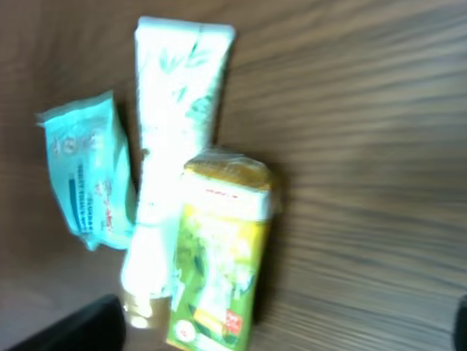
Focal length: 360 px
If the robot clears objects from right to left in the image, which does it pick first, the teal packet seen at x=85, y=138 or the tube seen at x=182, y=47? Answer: The tube
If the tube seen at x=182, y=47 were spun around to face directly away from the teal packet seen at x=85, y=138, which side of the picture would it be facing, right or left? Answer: Right
